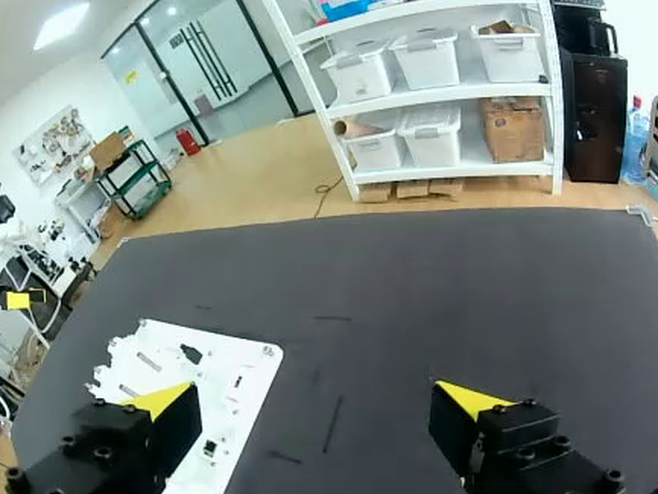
Looking through the camera, the board seen at (243, 394) is about 1 ft away.
